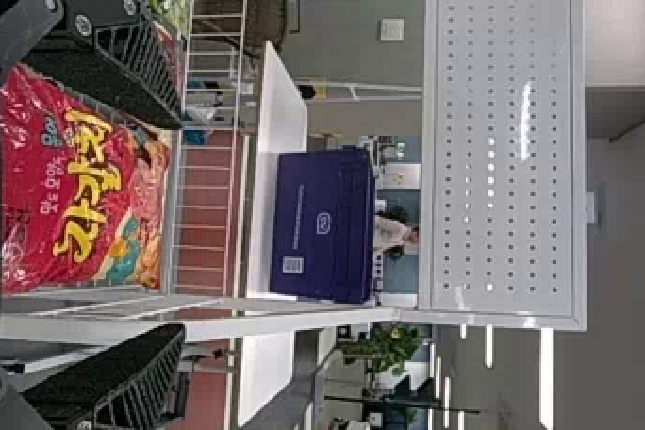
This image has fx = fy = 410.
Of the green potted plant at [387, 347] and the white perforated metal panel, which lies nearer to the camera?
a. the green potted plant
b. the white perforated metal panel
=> b
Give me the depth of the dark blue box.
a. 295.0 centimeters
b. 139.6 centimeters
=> b
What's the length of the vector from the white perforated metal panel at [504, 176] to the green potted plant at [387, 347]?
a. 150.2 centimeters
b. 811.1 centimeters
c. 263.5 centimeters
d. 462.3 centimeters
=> b
